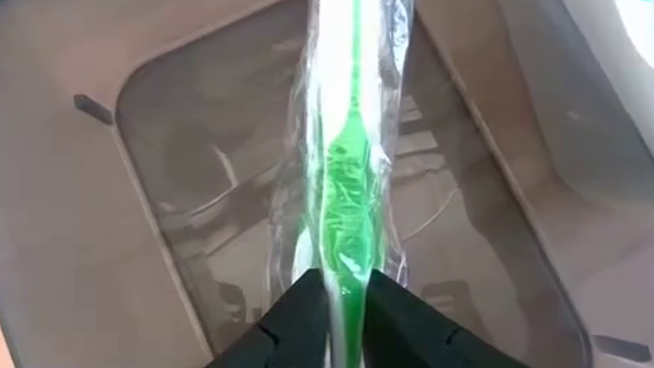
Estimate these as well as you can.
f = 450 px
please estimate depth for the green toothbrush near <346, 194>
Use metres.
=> 0.097
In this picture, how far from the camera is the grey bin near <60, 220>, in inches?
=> 6.2
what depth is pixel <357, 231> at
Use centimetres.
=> 9.5
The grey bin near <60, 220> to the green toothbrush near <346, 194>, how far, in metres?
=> 0.120
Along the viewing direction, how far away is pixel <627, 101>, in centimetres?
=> 16.8
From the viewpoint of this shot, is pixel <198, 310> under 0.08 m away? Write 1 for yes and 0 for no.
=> 0
